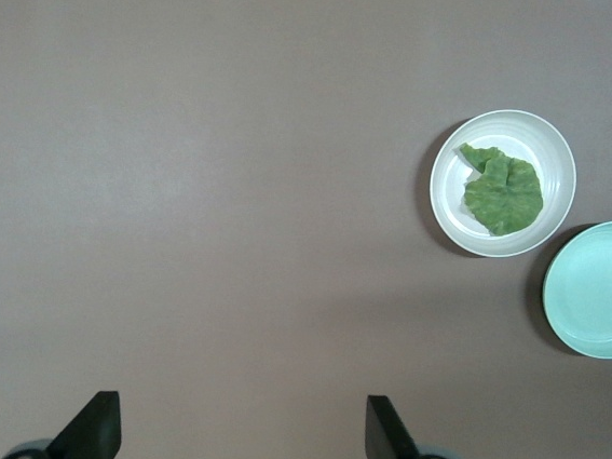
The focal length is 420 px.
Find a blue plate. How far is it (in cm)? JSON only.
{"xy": [576, 289], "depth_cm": 59.9}
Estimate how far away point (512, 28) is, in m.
0.563
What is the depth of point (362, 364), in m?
0.622
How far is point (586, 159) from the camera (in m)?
0.584
